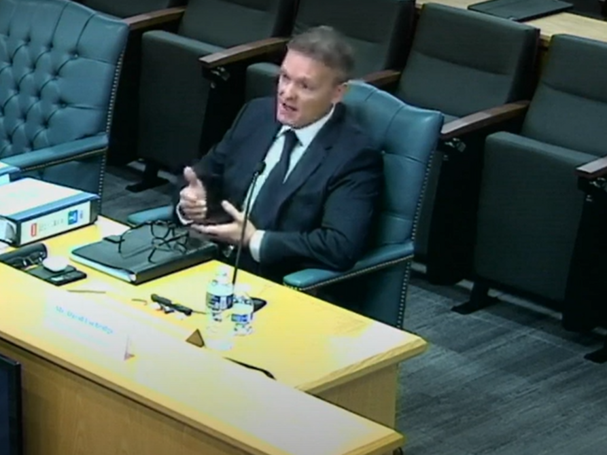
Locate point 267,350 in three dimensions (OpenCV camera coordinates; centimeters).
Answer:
(-7, 23, 442)

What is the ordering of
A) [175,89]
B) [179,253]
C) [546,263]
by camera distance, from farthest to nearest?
1. [175,89]
2. [546,263]
3. [179,253]

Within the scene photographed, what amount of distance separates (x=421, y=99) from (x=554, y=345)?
3.90 feet

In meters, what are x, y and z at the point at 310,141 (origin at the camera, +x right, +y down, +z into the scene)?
(0.02, -0.21, 5.69)

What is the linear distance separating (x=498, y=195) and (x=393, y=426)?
9.58 feet

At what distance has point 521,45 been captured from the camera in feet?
24.8

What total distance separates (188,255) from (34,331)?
1.51 metres

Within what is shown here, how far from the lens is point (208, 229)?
18.3 ft

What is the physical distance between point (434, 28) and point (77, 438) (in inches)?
181

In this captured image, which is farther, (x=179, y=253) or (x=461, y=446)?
(x=461, y=446)

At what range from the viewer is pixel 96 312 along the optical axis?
3698 mm

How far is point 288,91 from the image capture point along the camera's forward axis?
5602 millimetres

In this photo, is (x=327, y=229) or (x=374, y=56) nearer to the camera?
(x=327, y=229)

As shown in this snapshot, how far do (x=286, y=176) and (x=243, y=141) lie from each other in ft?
0.82

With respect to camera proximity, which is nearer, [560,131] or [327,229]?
[327,229]

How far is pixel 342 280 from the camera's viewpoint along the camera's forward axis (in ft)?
18.0

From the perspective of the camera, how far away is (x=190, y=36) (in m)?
8.92

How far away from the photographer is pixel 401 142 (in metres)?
5.58

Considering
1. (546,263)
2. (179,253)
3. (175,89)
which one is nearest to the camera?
(179,253)

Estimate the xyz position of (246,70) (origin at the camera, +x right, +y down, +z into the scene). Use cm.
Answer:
(-20, -56, 828)

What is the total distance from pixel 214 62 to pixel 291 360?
3.92 meters

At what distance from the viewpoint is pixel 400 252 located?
5.59 m

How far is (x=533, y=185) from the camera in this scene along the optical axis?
720 cm
